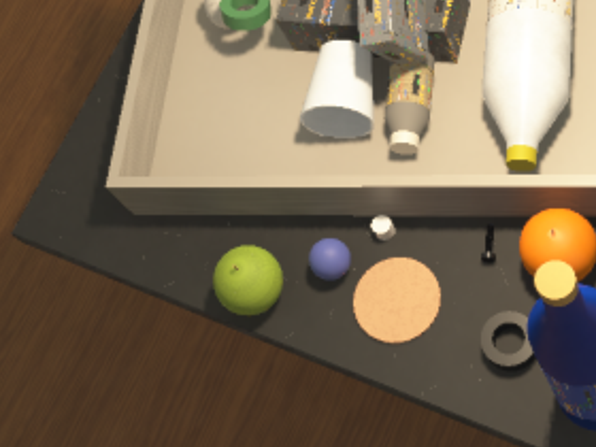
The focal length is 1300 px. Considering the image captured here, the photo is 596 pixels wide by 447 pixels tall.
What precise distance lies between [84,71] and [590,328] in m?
1.489

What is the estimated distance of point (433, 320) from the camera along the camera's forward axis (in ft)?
4.284

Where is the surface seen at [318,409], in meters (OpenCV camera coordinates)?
(0.030, 0.274, 1.958)

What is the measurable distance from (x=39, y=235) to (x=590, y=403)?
0.667 meters

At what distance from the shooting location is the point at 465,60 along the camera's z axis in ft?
4.620

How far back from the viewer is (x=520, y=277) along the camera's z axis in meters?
1.299

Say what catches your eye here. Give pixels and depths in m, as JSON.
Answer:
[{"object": "ball", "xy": [328, 258], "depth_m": 1.325}, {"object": "bottle", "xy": [409, 105], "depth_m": 1.355}, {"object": "coaster", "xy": [396, 301], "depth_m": 1.325}]

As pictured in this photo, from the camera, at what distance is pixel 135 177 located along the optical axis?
1392 millimetres

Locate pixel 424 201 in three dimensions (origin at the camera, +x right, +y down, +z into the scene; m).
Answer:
(0.128, -0.023, 1.319)

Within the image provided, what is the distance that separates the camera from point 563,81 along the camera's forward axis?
129.4 centimetres

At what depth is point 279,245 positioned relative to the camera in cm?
139.4

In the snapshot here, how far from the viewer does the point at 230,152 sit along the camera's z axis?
1454mm

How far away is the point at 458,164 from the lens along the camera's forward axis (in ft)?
4.472
